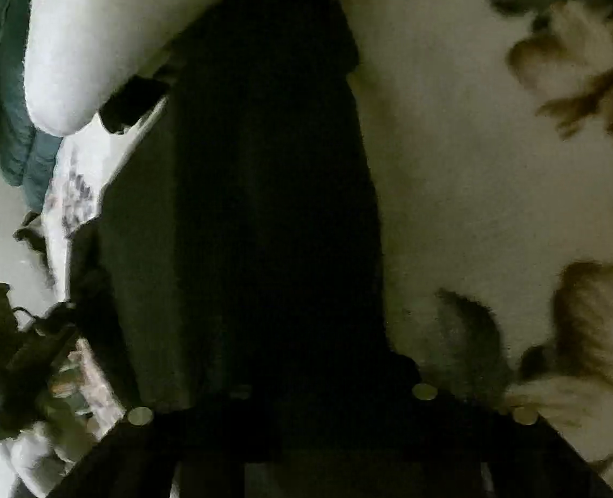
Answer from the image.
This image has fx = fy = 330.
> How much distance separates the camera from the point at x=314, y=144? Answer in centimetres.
12.5 cm
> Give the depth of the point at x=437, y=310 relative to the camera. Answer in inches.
4.7 in
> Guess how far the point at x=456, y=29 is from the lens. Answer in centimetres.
9.1 cm
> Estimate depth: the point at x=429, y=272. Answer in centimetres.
11.7 cm
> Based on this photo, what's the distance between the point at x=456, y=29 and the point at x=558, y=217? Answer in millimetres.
75 mm
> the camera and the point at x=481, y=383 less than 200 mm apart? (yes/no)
Yes
